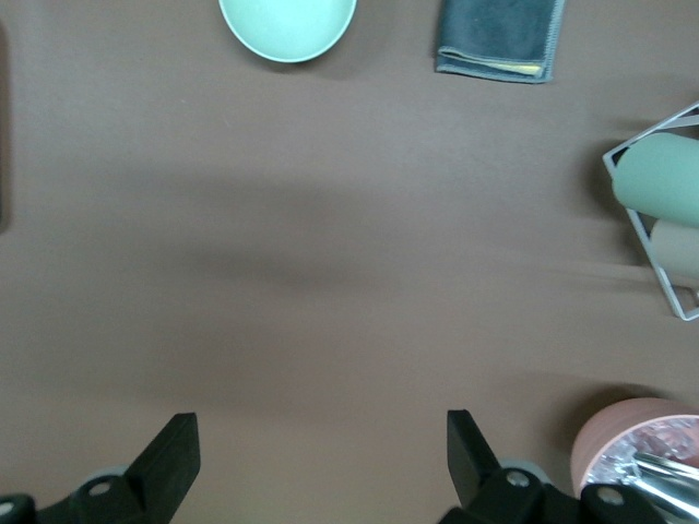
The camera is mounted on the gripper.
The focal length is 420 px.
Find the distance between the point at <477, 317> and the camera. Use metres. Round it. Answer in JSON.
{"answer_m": 0.53}
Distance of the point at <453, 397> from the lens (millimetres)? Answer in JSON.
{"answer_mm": 554}
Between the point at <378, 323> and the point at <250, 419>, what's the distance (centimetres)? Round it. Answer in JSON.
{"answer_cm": 22}
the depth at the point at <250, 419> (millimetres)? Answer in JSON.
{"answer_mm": 577}
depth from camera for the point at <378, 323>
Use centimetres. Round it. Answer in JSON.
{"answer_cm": 53}
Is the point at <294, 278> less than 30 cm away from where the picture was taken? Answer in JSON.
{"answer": false}
